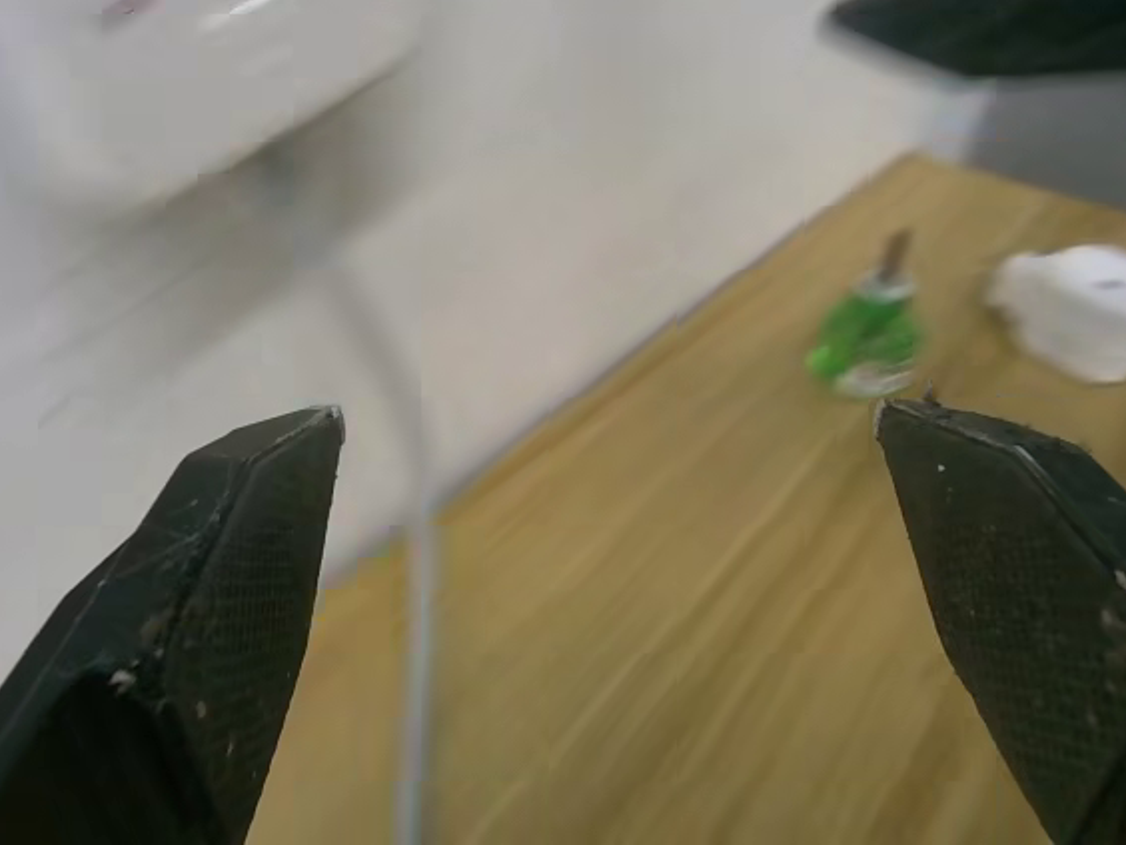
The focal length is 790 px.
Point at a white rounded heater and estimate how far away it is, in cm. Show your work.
Position in the image: (1097, 306)
Endpoints: (1055, 366), (1107, 245)
Size in pixels = √((1107 - 1055)² + (366 - 245)²) = 132 px
Physical size ≈ 6.4 cm
Depth = focal length × physical size / size in pixels = 790 × 6.4 / 132 = 38.3 cm
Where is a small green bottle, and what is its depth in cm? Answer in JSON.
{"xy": [867, 330], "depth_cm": 35.7}
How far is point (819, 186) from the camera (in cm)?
45.4
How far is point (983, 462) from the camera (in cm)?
8.0
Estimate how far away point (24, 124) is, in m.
0.119
